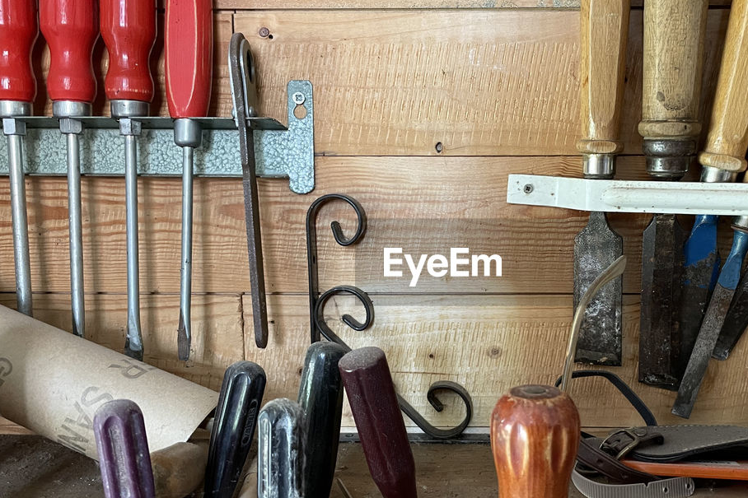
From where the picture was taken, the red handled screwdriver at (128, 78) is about 0.62 metres away.
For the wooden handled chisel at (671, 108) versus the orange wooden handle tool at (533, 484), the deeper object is the wooden handled chisel.
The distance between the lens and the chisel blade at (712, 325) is 0.63 metres.
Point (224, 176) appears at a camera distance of 0.65 metres.
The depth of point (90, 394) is 0.57 metres.
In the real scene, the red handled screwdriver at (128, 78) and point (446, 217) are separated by 0.20 metres, point to point.
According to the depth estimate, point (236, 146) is 0.64 metres from the camera.
